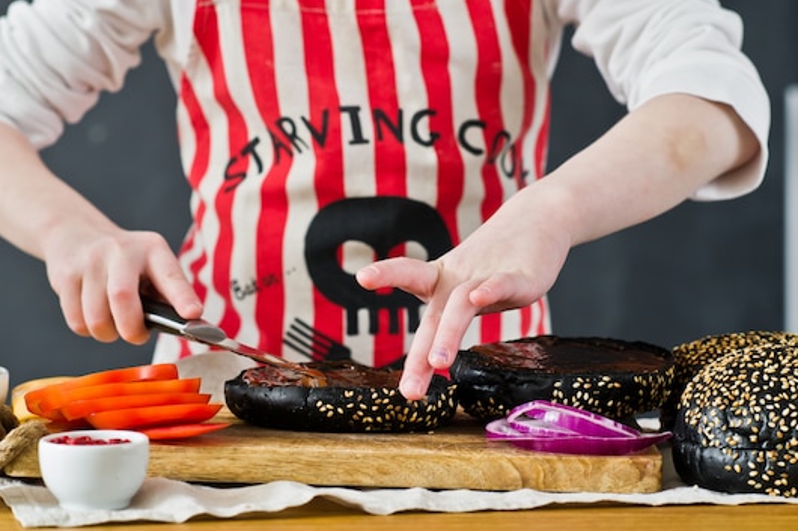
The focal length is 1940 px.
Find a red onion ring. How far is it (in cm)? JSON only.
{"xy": [568, 430], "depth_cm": 94.5}
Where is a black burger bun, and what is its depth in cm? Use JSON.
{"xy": [339, 400], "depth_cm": 98.0}
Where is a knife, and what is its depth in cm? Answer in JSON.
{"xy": [211, 336], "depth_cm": 101.6}
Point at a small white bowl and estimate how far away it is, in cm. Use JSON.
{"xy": [94, 468], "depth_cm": 87.4}
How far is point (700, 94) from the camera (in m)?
1.126
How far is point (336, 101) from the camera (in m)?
1.310
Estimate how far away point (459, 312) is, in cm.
93.6
